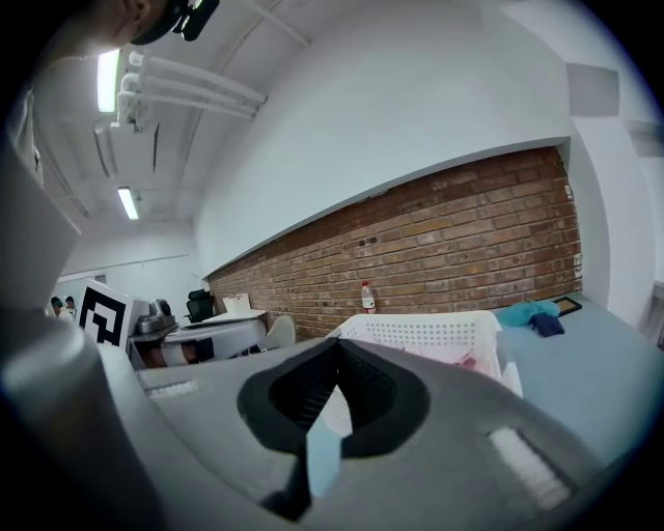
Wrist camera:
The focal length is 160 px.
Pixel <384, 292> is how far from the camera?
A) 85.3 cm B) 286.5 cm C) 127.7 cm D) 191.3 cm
A) 85.3 cm
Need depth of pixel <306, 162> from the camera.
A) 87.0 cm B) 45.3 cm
A) 87.0 cm
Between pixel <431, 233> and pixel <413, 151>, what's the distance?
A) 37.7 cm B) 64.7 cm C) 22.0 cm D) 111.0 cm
A) 37.7 cm
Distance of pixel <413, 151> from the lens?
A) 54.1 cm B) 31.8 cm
A) 54.1 cm
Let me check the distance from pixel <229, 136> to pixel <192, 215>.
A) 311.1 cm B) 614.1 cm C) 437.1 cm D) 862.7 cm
A) 311.1 cm
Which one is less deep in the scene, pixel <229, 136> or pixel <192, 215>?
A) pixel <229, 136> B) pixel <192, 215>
A) pixel <229, 136>
